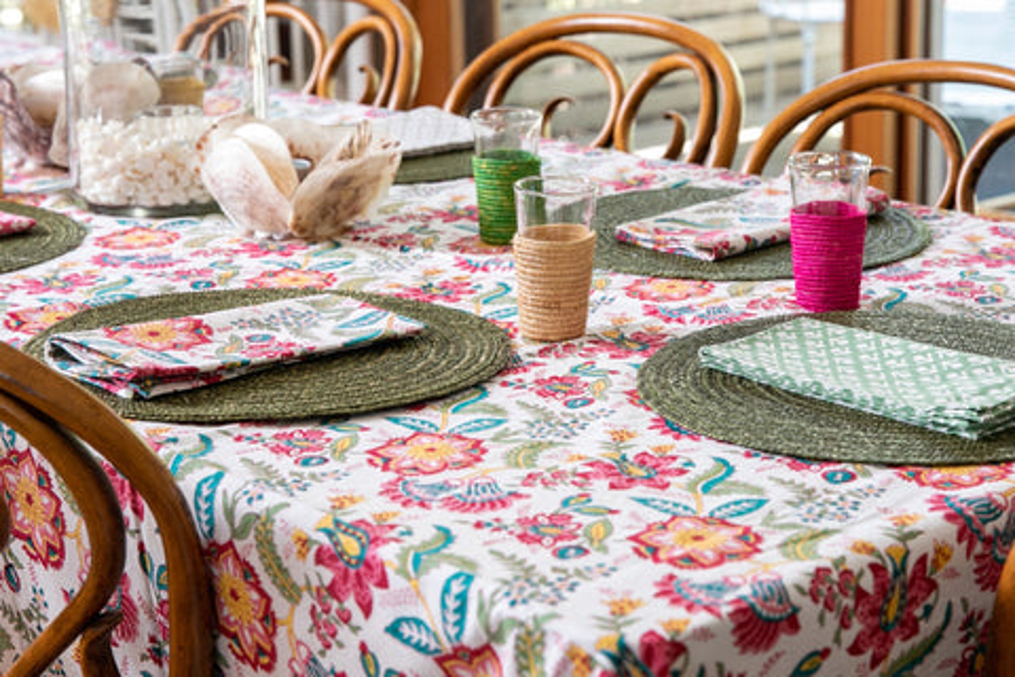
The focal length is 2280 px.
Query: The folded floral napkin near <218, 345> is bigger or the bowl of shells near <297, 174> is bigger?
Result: folded floral napkin
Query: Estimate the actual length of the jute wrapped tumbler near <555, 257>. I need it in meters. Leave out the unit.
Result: 0.13
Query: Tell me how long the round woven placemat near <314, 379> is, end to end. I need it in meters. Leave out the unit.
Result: 0.37
